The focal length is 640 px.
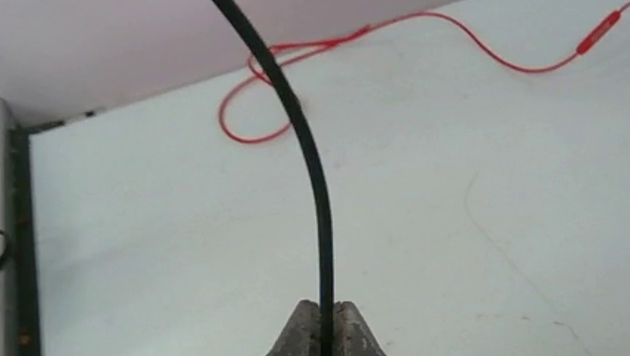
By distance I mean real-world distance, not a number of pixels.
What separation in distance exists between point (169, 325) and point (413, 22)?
15.13 inches

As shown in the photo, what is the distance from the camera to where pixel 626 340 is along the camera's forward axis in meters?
0.355

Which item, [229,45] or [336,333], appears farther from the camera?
[229,45]

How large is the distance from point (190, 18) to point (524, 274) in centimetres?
42.4

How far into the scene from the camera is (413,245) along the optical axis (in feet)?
1.414

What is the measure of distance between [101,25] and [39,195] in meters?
0.193

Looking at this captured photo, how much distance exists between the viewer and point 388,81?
57.1 cm

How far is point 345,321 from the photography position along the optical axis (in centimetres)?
12.5

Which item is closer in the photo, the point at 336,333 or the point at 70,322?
the point at 336,333

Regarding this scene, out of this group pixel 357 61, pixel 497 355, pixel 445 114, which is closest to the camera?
pixel 497 355

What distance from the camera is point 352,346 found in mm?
109

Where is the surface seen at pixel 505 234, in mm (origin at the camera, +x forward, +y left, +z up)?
(426, -128, -38)

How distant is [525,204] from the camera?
1.453ft

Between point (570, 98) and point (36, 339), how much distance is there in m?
0.443

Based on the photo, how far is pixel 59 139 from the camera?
58.2 cm

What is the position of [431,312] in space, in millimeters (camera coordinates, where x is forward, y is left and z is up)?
(390, -72, -84)

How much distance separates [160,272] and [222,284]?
0.160 feet

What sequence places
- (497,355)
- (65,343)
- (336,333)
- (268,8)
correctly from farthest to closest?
(268,8) > (65,343) > (497,355) > (336,333)

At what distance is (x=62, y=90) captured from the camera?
66.0 centimetres

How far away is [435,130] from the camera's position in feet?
1.690

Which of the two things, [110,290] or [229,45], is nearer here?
[110,290]

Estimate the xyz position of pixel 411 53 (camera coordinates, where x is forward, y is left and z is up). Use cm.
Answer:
(59.6, -8.9, 11.3)

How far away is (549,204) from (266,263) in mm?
201
